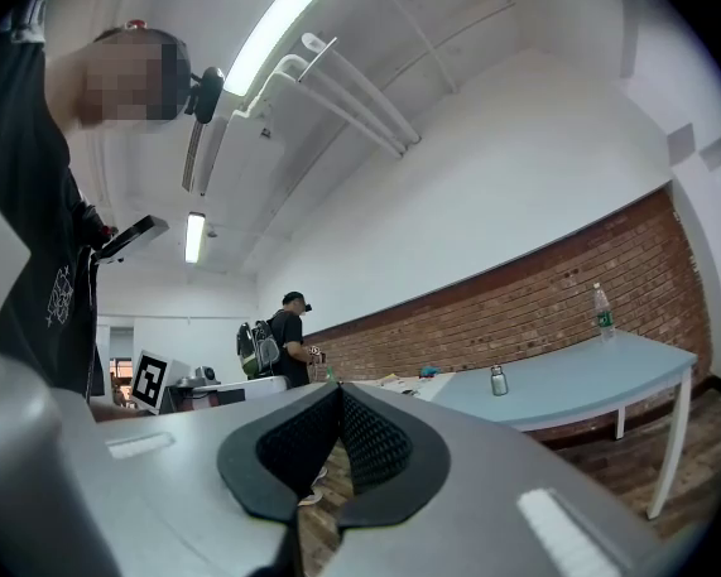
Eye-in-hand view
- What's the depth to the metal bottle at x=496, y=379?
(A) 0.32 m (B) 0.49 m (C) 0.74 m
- C
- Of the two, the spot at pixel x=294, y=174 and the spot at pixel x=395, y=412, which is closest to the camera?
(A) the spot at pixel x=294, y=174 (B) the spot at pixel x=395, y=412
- B
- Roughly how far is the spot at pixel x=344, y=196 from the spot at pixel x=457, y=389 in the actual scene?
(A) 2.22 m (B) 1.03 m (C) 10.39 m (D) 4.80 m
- A
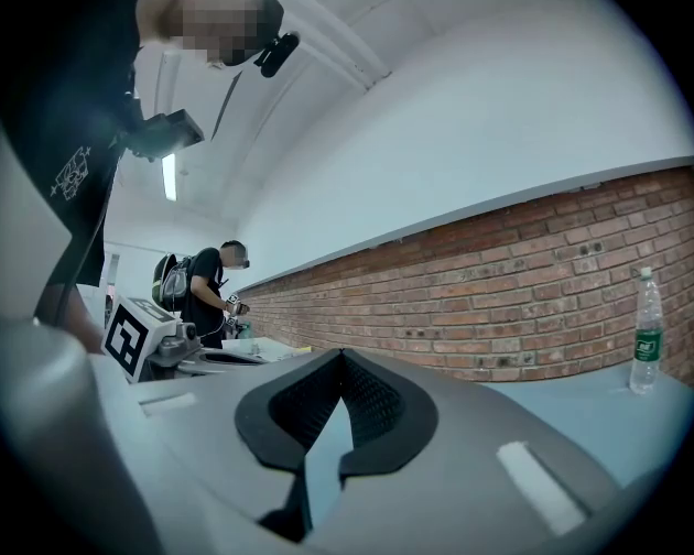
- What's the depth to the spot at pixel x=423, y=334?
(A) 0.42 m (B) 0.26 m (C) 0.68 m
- C
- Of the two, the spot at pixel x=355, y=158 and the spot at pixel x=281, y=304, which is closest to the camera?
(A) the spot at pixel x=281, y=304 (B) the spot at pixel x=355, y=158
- B
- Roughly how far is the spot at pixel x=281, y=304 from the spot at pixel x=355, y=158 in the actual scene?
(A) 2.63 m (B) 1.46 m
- B
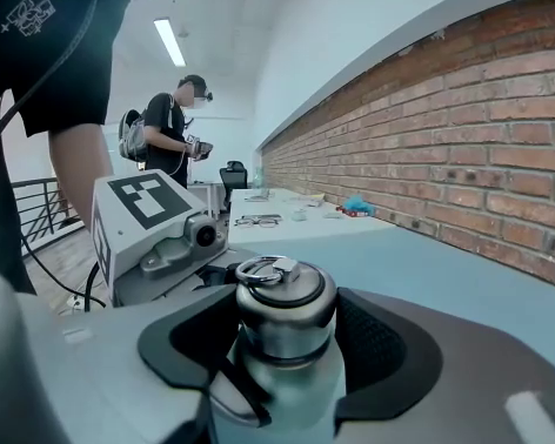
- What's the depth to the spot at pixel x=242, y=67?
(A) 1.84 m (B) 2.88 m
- B
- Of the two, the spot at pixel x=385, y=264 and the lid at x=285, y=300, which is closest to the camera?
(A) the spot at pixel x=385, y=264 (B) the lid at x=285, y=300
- B
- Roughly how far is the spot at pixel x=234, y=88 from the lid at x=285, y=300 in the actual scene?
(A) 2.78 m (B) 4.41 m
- B
